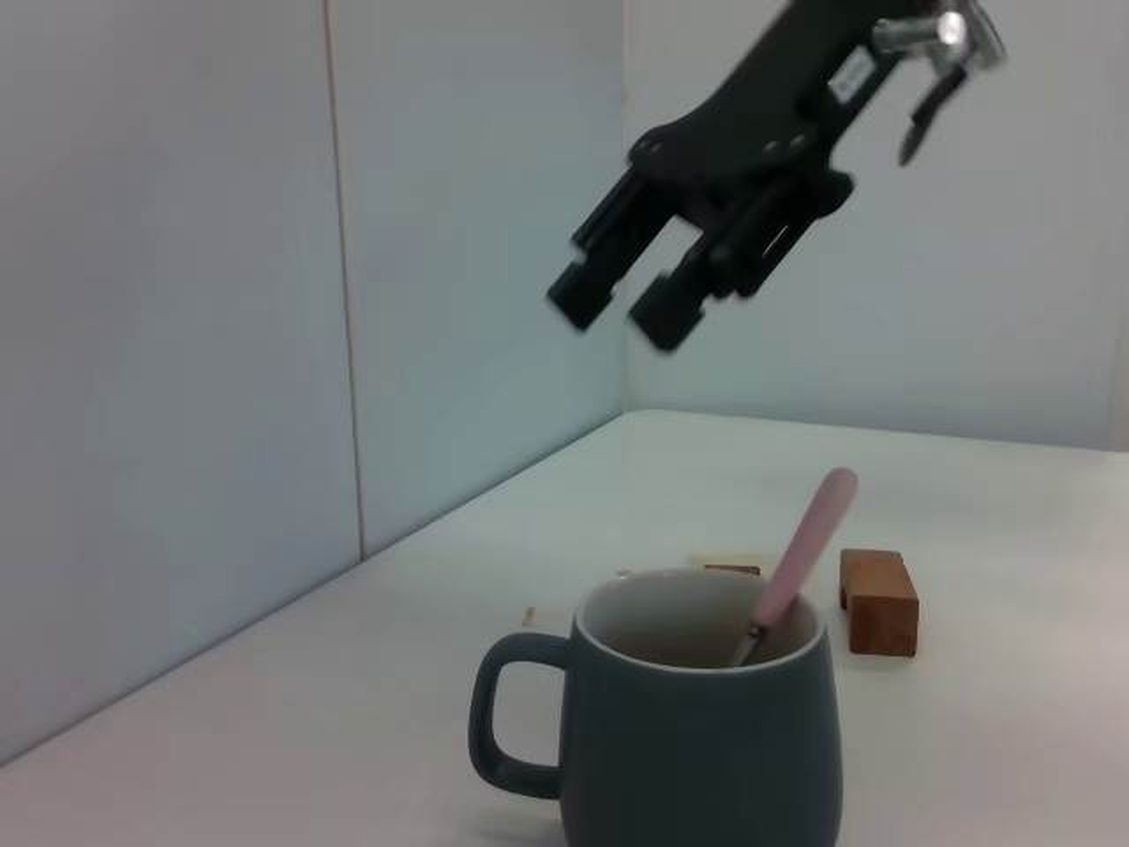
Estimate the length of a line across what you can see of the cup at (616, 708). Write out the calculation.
Real size ≈ 12.2 cm
Endpoints: (471, 708), (835, 708)
Apparent size = 835 - 471 = 364 px
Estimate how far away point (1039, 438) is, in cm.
88.2
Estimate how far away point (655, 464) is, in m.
0.820
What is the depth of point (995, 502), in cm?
71.7
